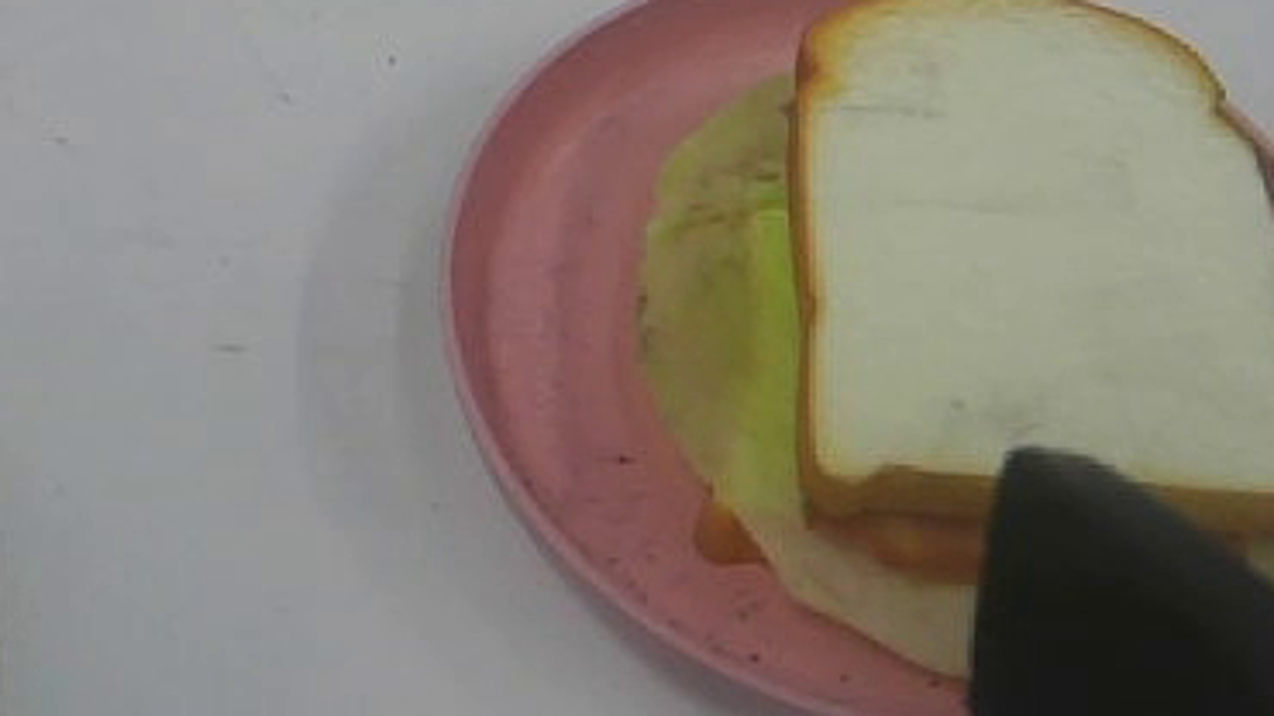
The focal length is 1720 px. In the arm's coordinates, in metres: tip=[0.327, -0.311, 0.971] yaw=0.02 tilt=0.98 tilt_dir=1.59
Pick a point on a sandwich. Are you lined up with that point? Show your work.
Sandwich: at (1034, 287)
Going straight down, the gripper lands: below the image
Offset right in the image ≈ 0.124 m
Offset up in the image ≈ 0.141 m
Image right, in the arm's axes = (cos(yaw), sin(yaw)) = (cos(0.02), sin(0.02)) = (1.000, 0.020)
Image up, in the arm's axes = (-sin(yaw), cos(yaw)) = (-0.020, 1.000)
Move = offset right * image right + offset up * image up = 0.124 * (1.000, 0.020) + 0.141 * (-0.020, 1.000) = (0.121, 0.143) m
Goal = tip + move = (0.327, -0.311) + (0.121, 0.143) = (0.448, -0.168) m
Distance to move = sqrt(0.121^2 + 0.143^2) = 0.187 m
Lined up (within 0.02 m)? 0.187 >= 0.02, so no
